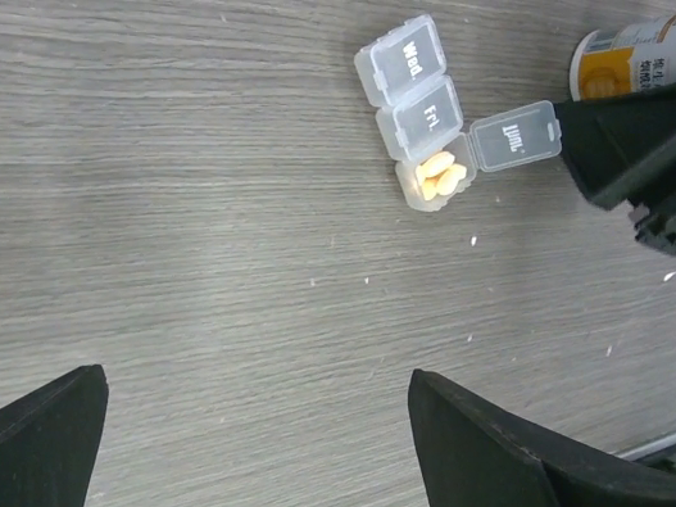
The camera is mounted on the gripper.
Q1. What is the forward (approach-axis) distance from the jaw tips to the pills at pixel (435, 170) (centimetres)? No need to be exact. Format: JSON
A1. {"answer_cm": 16}

Q2. What is the forward (approach-axis) distance from the jaw tips to the box at pixel (416, 96) (centimetres)? No need to be exact. Format: JSON
A2. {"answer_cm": 16}

Q3. Which way, and how far, should the hand shift sideways to be centered on the box at pixel (416, 96) (centimetres)? No need to be exact. Format: JSON Count right as positive.
A3. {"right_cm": 8}

